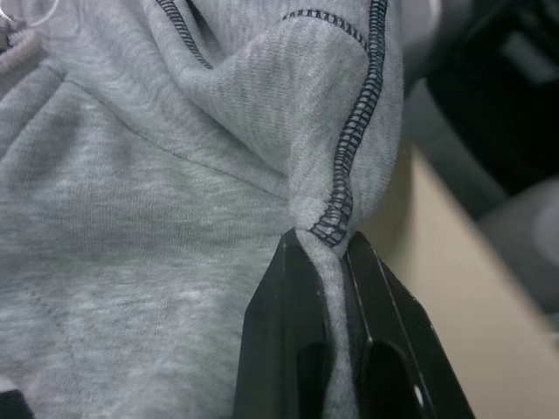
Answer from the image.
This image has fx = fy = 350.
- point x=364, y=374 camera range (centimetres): 6.1
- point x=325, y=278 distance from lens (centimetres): 7.1
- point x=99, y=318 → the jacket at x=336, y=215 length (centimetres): 6.8
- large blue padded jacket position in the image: Large blue padded jacket not found
